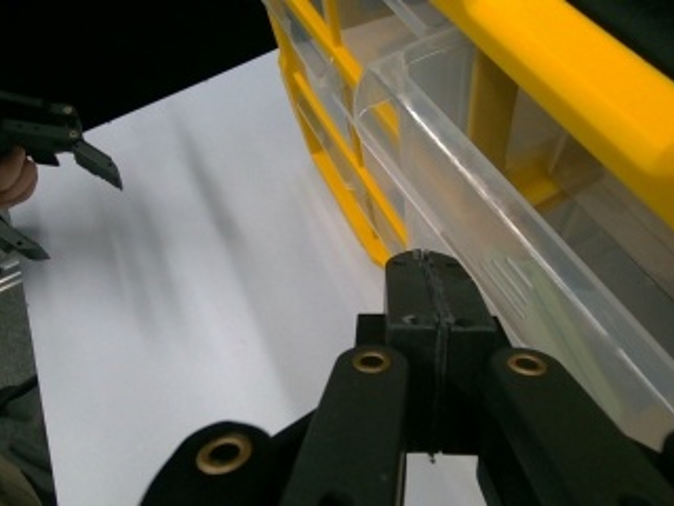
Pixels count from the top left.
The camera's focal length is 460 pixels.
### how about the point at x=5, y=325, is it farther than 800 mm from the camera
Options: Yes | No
Yes

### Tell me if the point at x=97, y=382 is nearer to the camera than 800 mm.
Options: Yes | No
Yes

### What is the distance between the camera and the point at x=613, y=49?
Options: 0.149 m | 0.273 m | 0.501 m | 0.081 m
0.081 m

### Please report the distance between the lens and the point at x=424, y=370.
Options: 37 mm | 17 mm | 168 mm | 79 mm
79 mm

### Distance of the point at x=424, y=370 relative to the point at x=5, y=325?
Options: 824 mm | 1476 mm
1476 mm

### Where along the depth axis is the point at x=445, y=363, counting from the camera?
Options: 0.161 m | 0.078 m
0.078 m

